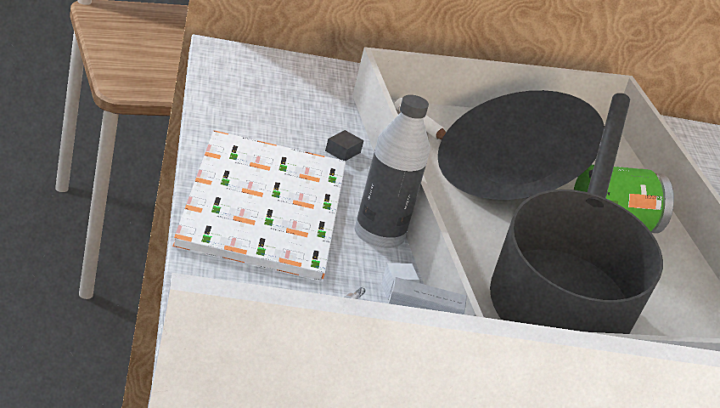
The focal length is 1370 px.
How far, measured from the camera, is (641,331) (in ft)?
5.109

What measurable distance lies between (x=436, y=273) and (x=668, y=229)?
406 mm

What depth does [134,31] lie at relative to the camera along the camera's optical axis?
2.743m

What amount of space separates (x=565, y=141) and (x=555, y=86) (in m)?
0.188

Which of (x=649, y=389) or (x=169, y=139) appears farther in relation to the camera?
(x=169, y=139)

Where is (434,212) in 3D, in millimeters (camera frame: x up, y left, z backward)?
(-9, -83, -1535)

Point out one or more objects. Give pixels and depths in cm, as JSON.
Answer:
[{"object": "bottle", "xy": [395, 177], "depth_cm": 153.8}, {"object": "block", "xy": [344, 145], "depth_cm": 172.9}]

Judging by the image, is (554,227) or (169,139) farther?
(169,139)

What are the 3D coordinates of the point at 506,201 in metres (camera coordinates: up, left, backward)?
(0.004, -0.185, -1.734)

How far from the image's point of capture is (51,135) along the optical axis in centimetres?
322.0

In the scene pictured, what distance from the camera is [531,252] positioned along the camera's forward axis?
1.589 m

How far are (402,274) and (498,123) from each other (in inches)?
15.69

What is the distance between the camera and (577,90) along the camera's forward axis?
6.388 ft

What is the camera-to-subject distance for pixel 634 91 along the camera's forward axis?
1.934m

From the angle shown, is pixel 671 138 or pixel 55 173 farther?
pixel 55 173

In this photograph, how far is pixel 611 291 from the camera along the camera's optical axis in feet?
5.143

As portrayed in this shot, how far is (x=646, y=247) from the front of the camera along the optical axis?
1.521 metres

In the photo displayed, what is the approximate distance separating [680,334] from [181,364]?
75.0 centimetres
